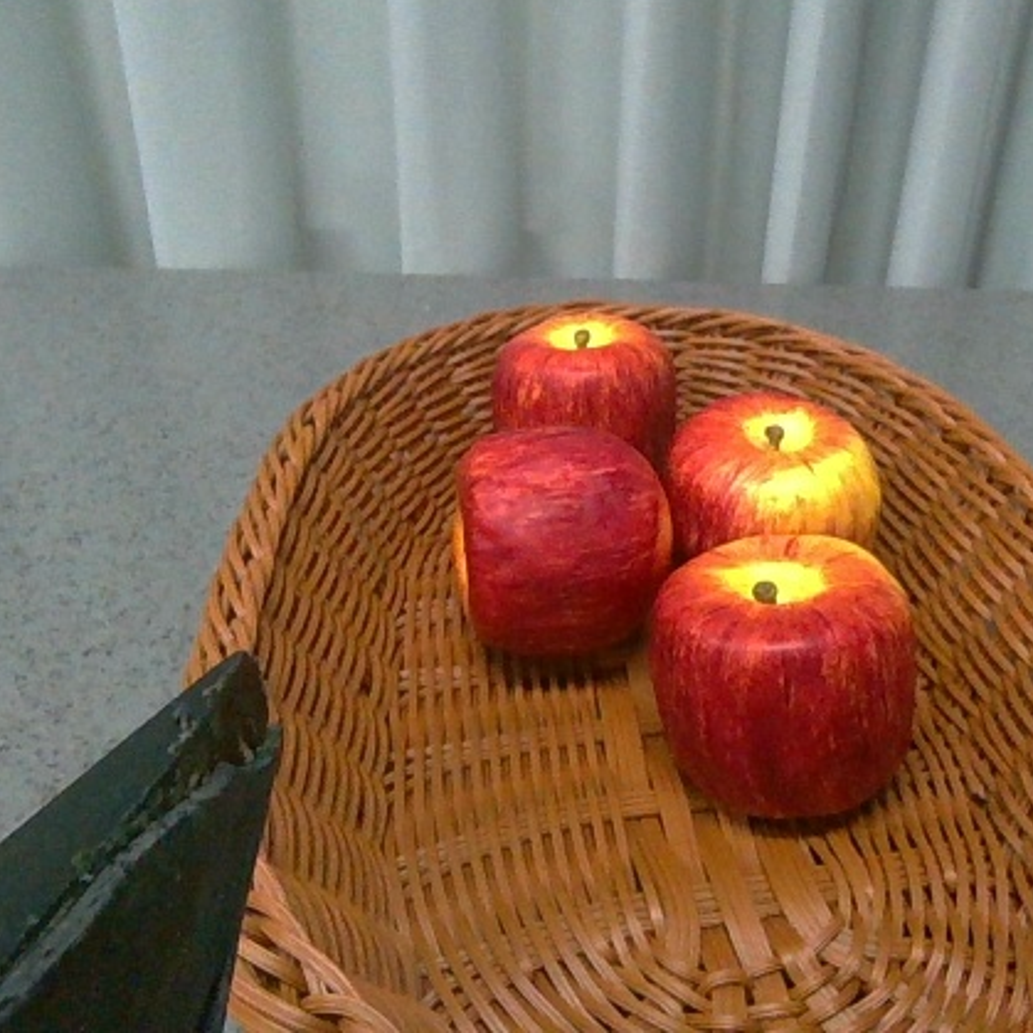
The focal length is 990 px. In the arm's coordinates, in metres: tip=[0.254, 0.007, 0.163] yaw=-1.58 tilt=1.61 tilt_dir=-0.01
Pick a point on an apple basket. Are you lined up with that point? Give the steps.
Apple basket: pixel (491, 854)
Where the gripper would land, going straight down: below the image
Error right in the image ≈ -0.026 m
Error up in the image ≈ 0.091 m
Image right, in the arm's axes = (cos(yaw), sin(yaw)) = (cos(-1.58), sin(-1.58)) = (-0.009, -1.000)
Image up, in the arm's axes = (-sin(yaw), cos(yaw)) = (1.000, -0.009)
Move = error right · image right + error up · image up = -0.026 · (-0.009, -1.000) + 0.091 · (1.000, -0.009) = (0.091, 0.025) m
Target = tip + move = (0.254, 0.007) + (0.091, 0.025) = (0.345, 0.032) m
Distance to move = √(0.091² + 0.025²) = 0.094 m
Lined up (within 0.02 m)? 0.094 ≥ 0.02, so no
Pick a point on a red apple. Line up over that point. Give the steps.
Red apple: pixel (580, 368)
Where the gripper would land, going straight down: below the image
Error right in the image ≈ -0.004 m
Error up in the image ≈ 0.234 m
Image right, in the arm's axes = (cos(yaw), sin(yaw)) = (cos(-1.58), sin(-1.58)) = (-0.009, -1.000)
Image up, in the arm's axes = (-sin(yaw), cos(yaw)) = (1.000, -0.009)
Move = error right · image right + error up · image up = -0.004 · (-0.009, -1.000) + 0.234 · (1.000, -0.009) = (0.234, 0.002) m
Target = tip + move = (0.254, 0.007) + (0.234, 0.002) = (0.488, 0.009) m
Distance to move = √(0.234² + 0.002²) = 0.234 m
Already lined up (within 0.02 m)? 0.234 ≥ 0.02, so no
